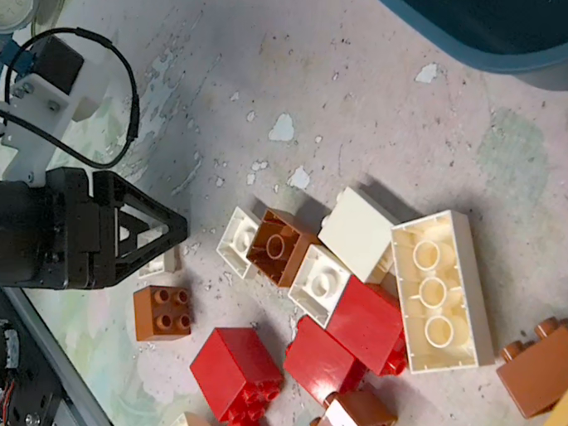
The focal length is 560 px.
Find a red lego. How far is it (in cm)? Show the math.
Pixel: (235, 370)
Edges: (203, 395), (268, 353)
Size in pixels = sqrt((268 - 203)**2 + (395 - 353)**2) = 77 px
True size ~ 4.3 cm
Depth = focal length * true size / size in pixels = 560 * 4.3 / 77 = 31.3 cm
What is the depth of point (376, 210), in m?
0.282
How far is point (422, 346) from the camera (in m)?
0.253
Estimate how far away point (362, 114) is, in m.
0.313
